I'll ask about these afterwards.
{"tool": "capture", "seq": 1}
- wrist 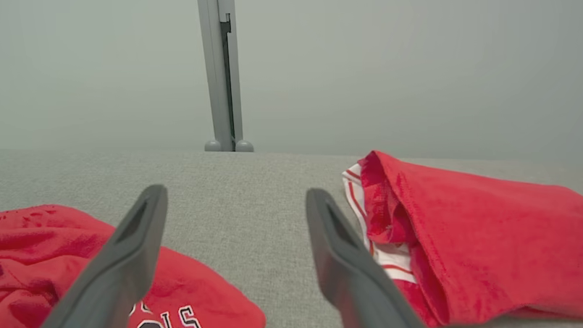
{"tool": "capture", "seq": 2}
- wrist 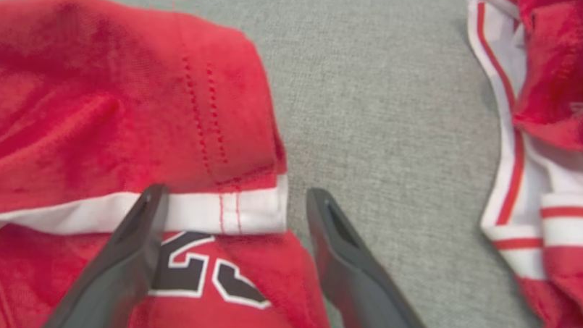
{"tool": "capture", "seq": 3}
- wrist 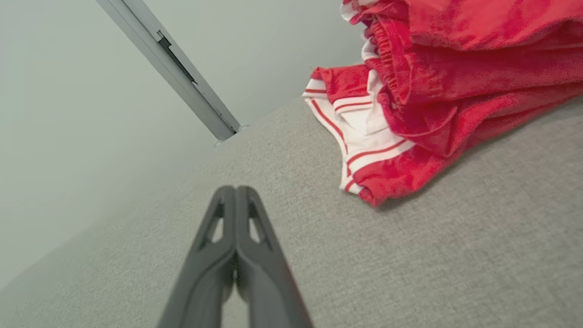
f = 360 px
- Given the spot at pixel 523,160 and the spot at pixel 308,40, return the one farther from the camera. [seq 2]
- the spot at pixel 308,40
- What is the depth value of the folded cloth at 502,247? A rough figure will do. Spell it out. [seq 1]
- twenty-seven centimetres
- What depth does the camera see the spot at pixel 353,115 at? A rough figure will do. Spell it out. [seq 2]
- sixteen centimetres
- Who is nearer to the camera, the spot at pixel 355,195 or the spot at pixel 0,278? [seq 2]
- the spot at pixel 0,278
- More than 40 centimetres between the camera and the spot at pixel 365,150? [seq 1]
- yes
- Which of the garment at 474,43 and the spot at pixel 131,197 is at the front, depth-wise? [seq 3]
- the garment at 474,43
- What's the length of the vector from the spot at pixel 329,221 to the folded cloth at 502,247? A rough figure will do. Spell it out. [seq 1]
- twenty-three centimetres
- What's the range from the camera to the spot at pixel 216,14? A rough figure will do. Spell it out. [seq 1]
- sixty-six centimetres
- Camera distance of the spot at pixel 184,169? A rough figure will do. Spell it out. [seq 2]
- ten centimetres
